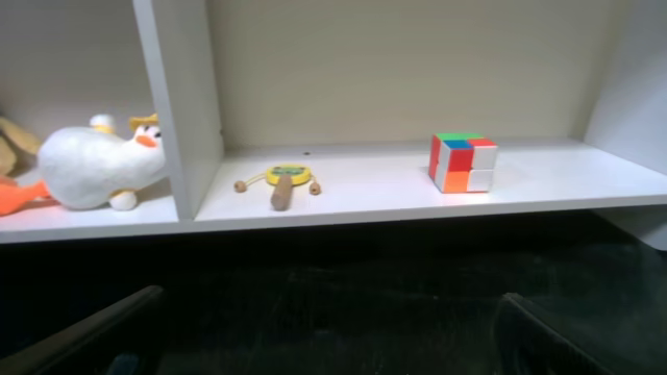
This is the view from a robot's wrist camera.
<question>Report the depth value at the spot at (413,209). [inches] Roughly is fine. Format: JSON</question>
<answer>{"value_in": 13}</answer>
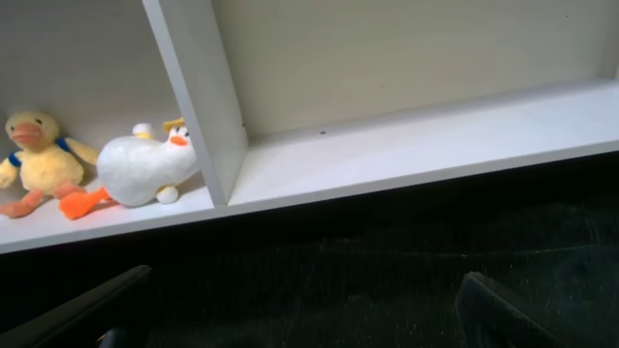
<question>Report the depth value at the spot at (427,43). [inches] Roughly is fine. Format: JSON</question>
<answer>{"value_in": 17}</answer>
